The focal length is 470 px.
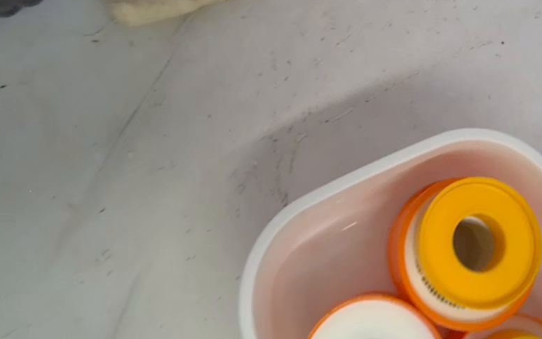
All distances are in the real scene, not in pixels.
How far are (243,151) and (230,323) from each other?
0.094m

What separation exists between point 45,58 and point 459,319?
0.904 ft

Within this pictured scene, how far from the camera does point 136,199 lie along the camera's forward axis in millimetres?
296

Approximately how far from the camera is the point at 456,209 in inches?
8.07

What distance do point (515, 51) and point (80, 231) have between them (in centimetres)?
28.3

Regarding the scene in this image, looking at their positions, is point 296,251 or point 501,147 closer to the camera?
point 501,147

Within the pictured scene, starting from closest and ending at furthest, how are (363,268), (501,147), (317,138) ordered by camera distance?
(501,147), (363,268), (317,138)

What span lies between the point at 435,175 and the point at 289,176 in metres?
0.089

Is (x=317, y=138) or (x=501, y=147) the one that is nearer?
(x=501, y=147)

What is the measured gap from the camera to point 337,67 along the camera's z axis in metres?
0.295

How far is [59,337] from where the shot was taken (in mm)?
288

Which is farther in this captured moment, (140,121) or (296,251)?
(140,121)

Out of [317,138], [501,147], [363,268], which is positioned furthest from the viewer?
[317,138]

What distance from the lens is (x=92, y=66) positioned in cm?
31.3

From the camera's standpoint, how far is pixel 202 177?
0.293m

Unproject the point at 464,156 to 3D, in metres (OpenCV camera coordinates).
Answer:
(0.098, -0.006, 0.225)

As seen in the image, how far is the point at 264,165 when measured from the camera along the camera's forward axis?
0.290 meters

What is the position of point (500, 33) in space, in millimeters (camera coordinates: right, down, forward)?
(148, -82, 286)

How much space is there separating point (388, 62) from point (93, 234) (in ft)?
0.653

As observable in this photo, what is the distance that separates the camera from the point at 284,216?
219mm

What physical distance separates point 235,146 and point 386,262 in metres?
0.111

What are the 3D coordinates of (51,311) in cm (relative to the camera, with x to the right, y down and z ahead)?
(-11.9, 7.5, 29.1)

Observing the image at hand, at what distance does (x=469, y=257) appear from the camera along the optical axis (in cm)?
22.1
